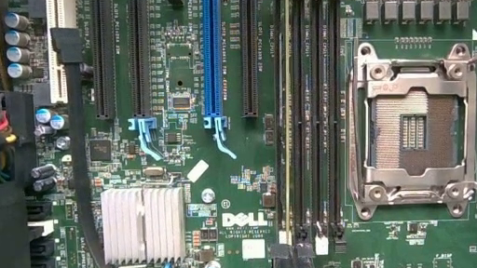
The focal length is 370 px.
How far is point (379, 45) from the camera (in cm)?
21.4
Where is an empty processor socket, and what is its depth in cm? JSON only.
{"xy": [416, 132], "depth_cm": 21.6}
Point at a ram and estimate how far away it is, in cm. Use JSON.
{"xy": [289, 100], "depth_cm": 21.3}
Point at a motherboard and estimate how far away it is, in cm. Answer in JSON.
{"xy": [251, 203], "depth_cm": 21.8}
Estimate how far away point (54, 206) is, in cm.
21.5
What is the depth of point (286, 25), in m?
0.18
